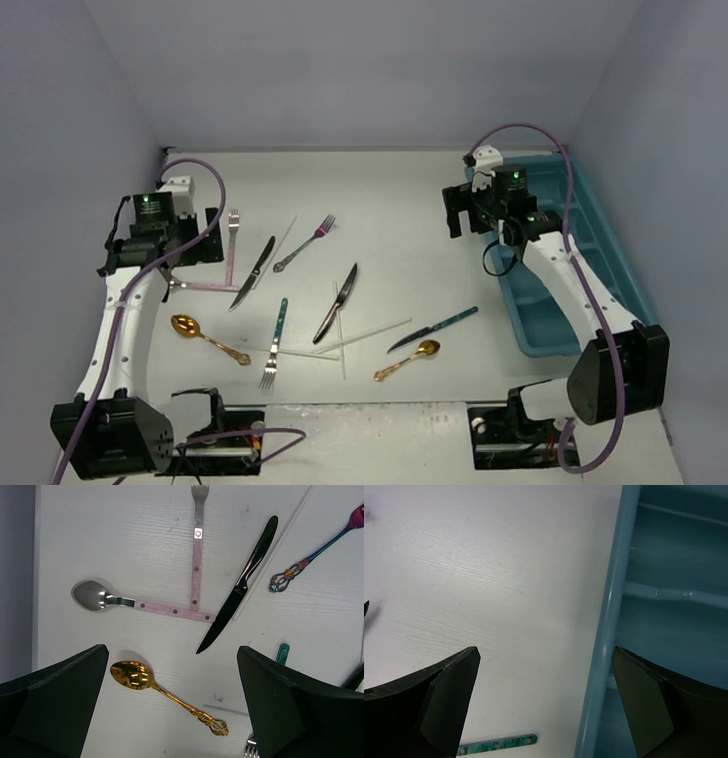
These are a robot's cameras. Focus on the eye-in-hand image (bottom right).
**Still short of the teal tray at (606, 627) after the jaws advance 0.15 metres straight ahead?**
no

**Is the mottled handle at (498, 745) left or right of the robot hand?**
left

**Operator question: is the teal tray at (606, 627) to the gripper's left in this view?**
no

